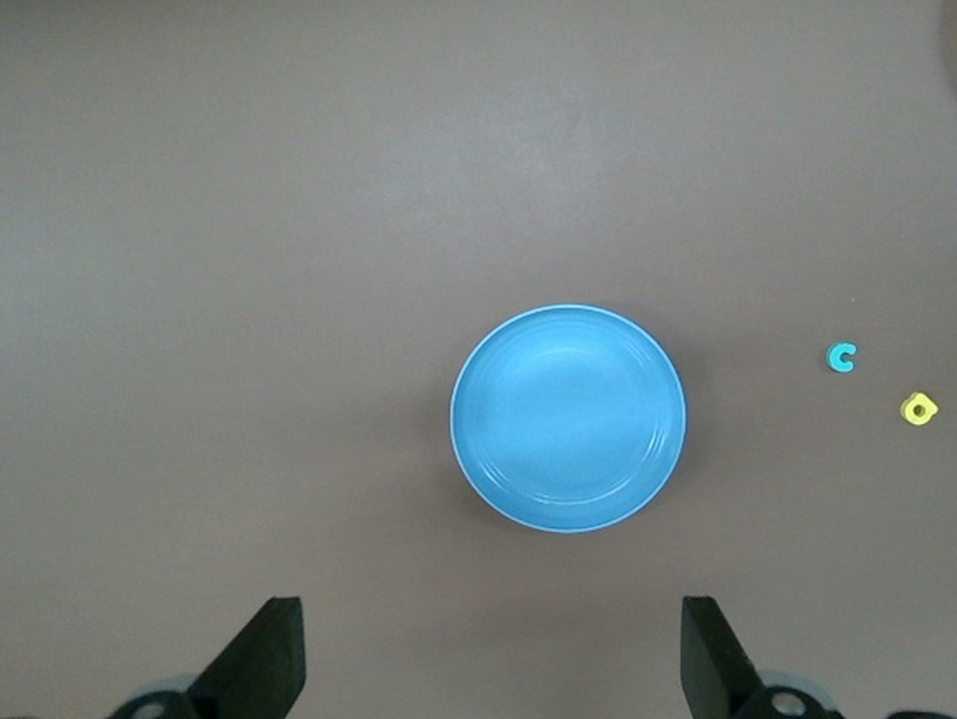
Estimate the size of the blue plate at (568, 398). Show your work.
Real size ~ 19.6 cm
Edge pixels: (451, 418), (684, 418)
Size in pixels = 684 - 451 = 233 px
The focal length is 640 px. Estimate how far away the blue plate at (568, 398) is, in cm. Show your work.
Distance = focal length * real size / size in pixels = 640 * 19.6 / 233 = 53.8 cm
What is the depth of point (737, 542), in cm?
57.9
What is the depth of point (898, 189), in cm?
52.5
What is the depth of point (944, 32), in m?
0.504
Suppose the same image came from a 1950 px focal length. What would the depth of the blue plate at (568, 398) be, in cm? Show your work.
Distance = focal length * real size / size in pixels = 1950 * 19.6 / 233 = 164.0 cm
